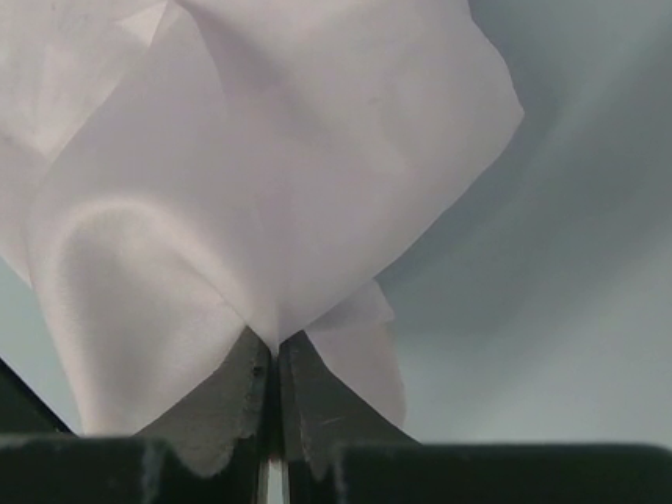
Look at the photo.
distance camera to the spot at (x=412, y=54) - 18.4 centimetres.
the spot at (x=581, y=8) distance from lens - 21.0 centimetres.
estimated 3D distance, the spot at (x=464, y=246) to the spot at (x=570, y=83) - 6.7 centimetres.
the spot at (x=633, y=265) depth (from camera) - 22.2 centimetres.
